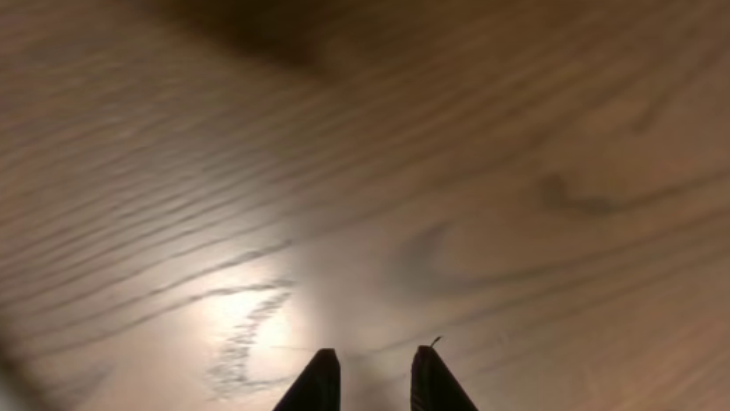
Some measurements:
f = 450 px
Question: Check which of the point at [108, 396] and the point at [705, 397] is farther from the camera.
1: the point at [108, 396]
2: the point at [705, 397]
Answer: 2

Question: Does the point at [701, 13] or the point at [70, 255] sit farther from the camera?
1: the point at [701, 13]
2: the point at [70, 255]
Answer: 1

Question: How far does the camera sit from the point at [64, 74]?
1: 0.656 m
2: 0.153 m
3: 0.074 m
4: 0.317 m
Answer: 2

